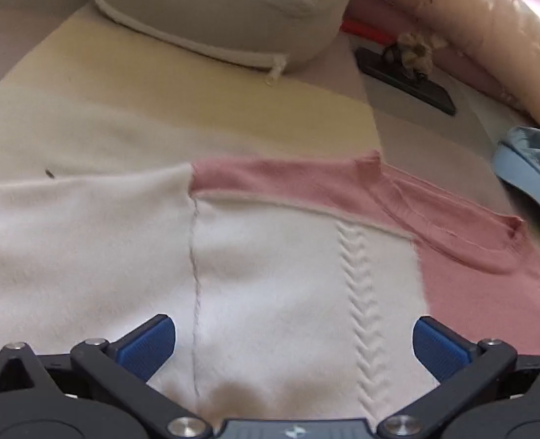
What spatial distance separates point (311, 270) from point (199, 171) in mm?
94

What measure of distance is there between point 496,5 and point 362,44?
0.301 m

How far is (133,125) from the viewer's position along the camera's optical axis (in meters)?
0.243

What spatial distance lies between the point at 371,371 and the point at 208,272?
0.357 feet

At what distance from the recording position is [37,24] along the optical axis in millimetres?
274

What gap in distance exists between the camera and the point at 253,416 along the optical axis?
157 mm

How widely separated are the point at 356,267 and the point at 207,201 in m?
0.106

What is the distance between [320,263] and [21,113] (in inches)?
9.26

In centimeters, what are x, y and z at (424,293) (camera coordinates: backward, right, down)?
(-24.5, 11.1, 5.3)

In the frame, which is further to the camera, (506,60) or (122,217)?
(506,60)

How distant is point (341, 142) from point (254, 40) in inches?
5.11

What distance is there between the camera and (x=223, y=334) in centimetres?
17.2

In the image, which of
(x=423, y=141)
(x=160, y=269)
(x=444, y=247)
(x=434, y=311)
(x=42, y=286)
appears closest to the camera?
(x=42, y=286)

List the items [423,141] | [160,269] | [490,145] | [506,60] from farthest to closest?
[506,60] → [490,145] → [423,141] → [160,269]

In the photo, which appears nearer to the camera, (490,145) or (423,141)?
(423,141)

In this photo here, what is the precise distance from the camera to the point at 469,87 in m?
0.606

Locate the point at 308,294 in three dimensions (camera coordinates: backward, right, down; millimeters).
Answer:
(-212, 23, 44)

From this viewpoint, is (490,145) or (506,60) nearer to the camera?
(490,145)

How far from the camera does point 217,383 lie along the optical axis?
0.150 metres

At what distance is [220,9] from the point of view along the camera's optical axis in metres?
0.304

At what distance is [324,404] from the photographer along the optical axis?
0.572 ft

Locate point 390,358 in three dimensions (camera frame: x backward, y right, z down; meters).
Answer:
(-0.204, 0.072, 0.084)

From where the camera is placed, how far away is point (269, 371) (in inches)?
6.82
